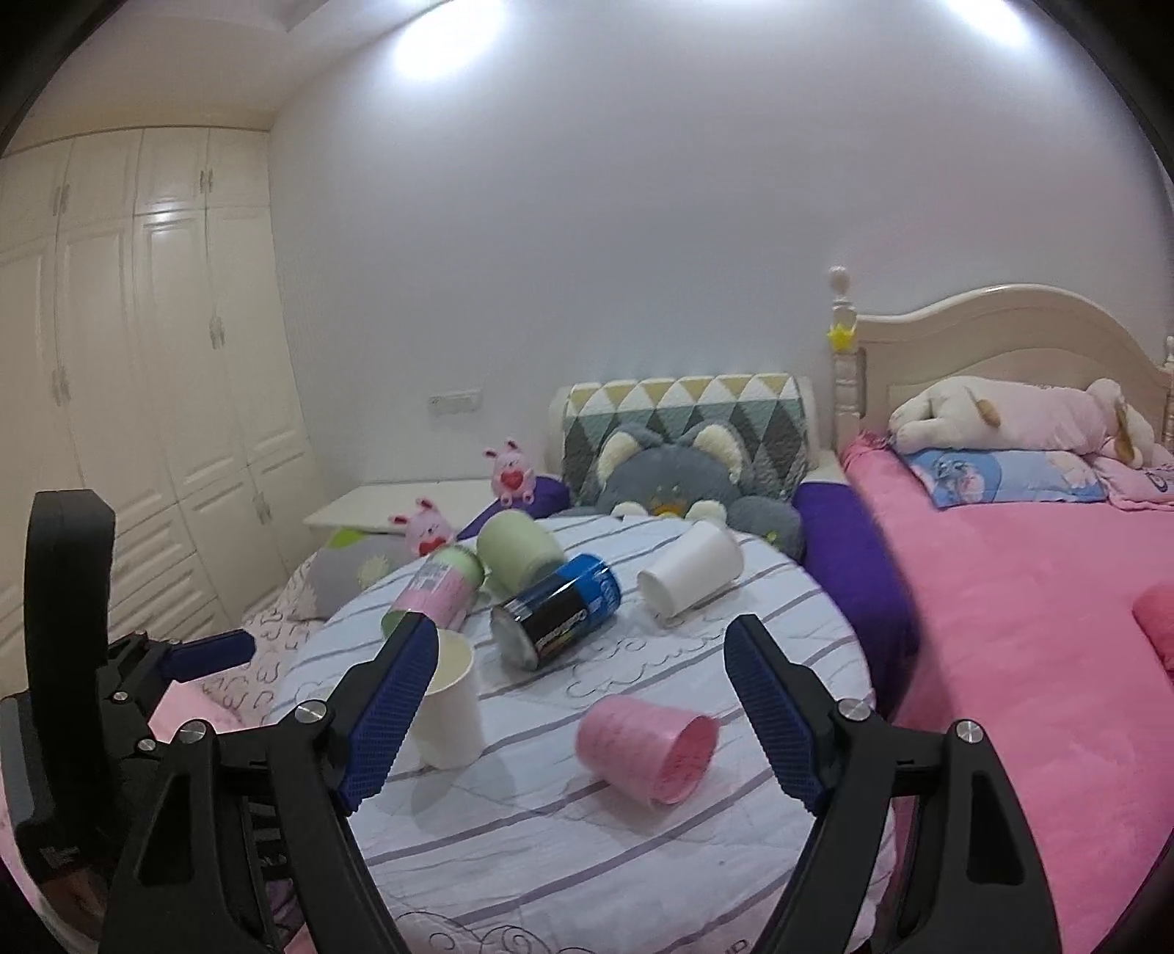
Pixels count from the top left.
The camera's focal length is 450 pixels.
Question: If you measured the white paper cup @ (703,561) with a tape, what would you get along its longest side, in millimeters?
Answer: It comes to about 104 millimeters.

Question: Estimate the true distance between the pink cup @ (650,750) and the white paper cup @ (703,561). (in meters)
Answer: 0.218 meters

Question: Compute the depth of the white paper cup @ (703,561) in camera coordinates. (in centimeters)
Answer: It's roughly 41.0 centimeters from the lens.

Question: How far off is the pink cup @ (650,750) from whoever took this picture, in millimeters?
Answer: I'd say 223 millimeters.

